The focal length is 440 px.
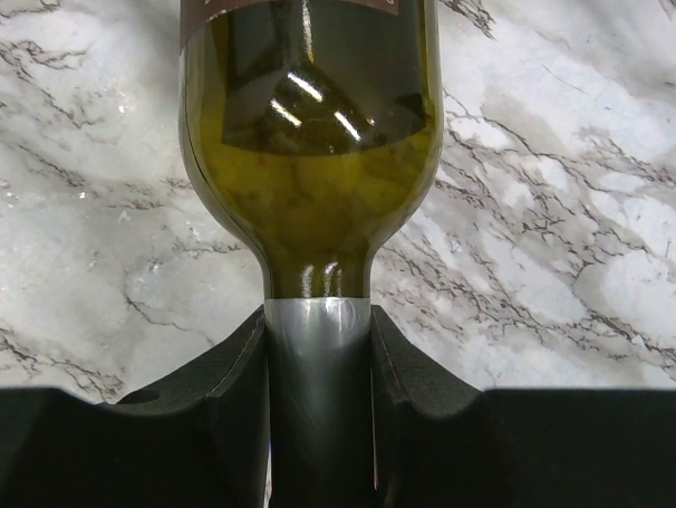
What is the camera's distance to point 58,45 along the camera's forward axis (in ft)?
0.66

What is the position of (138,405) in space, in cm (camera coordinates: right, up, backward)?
(-3.1, -2.3, -6.7)

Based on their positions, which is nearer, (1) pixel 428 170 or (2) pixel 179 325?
(1) pixel 428 170

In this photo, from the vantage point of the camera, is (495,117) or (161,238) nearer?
(161,238)

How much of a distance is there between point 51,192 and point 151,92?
0.212 feet

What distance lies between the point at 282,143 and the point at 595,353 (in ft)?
0.73

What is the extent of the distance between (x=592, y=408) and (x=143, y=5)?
0.25m

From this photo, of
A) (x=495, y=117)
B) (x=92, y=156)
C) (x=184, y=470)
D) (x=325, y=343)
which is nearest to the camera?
(x=184, y=470)

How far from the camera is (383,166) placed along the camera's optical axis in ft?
0.35

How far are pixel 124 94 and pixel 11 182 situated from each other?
0.209ft

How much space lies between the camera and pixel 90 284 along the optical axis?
0.653 feet

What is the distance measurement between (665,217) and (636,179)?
2.9 cm

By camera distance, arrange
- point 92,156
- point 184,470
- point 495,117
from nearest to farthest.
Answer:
point 184,470, point 92,156, point 495,117

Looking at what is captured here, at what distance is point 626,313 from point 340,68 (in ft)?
0.75

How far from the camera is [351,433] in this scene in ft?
0.36

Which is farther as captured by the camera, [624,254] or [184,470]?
[624,254]

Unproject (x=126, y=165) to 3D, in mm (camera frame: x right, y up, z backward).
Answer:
(-99, 41, -205)

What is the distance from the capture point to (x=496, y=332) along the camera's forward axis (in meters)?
0.23

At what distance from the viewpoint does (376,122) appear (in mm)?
107

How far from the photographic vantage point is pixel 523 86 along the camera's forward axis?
242 millimetres

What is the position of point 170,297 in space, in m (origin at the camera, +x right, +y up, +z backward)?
(-0.078, -0.020, -0.204)

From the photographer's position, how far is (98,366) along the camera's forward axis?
0.648 ft

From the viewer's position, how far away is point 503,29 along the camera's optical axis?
0.793ft
